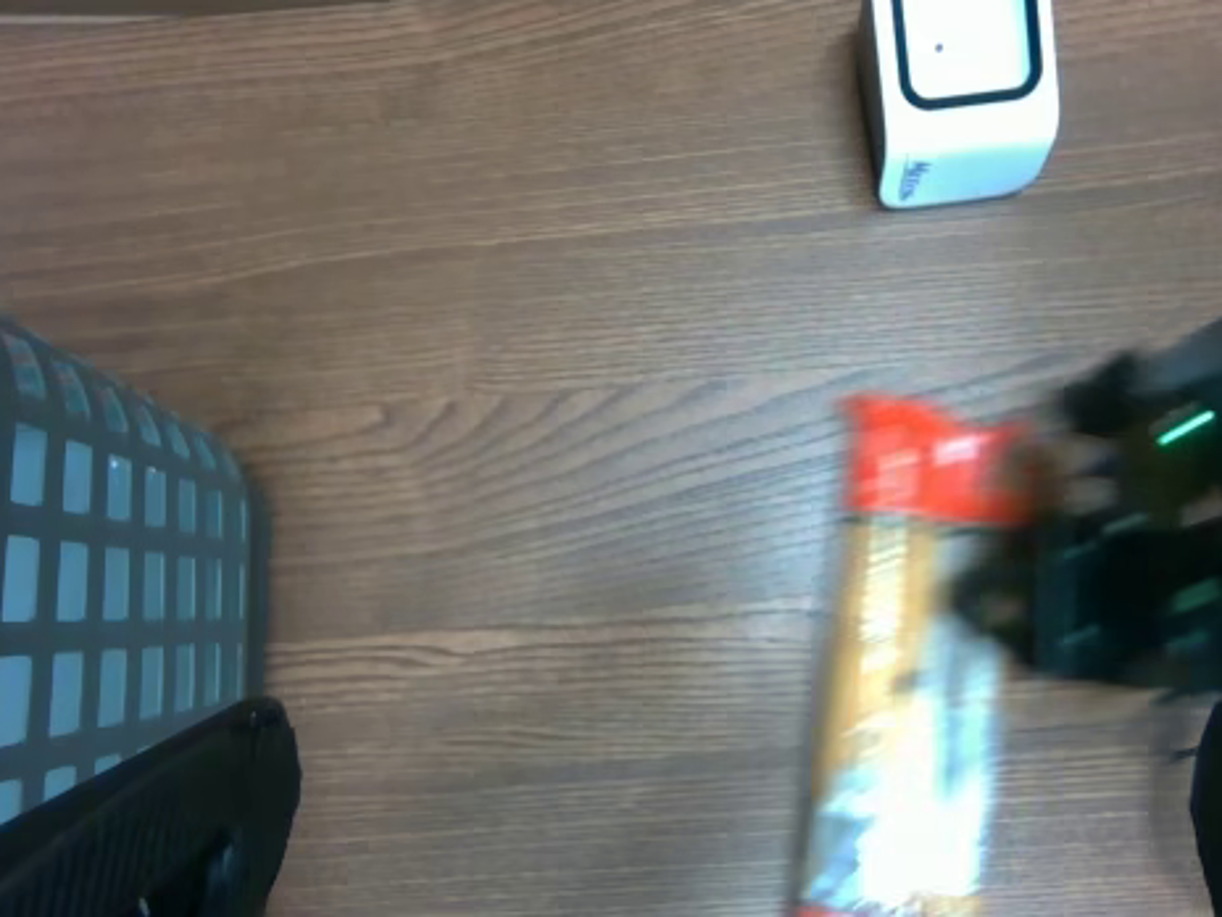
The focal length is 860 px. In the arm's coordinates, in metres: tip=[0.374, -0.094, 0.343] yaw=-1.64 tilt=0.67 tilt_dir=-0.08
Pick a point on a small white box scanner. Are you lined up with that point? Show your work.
Small white box scanner: pixel (957, 22)
Where the gripper would land if lowered vertically: (723, 660)
Offset right in the image ≈ 0.113 m
Offset up in the image ≈ 0.313 m
Image right, in the arm's axes = (cos(yaw), sin(yaw)) = (cos(-1.64), sin(-1.64)) = (-0.069, -0.998)
Image up, in the arm's axes = (-sin(yaw), cos(yaw)) = (0.998, -0.069)
Move = offset right · image right + offset up · image up = 0.113 · (-0.069, -0.998) + 0.313 · (0.998, -0.069) = (0.305, -0.134) m
New position = tip + move = (0.374, -0.094) + (0.305, -0.134) = (0.679, -0.228) m
Length of the move = √(0.305² + (-0.134)²) = 0.333 m
Lined up (within 0.02 m)? 0.333 ≥ 0.02, so no
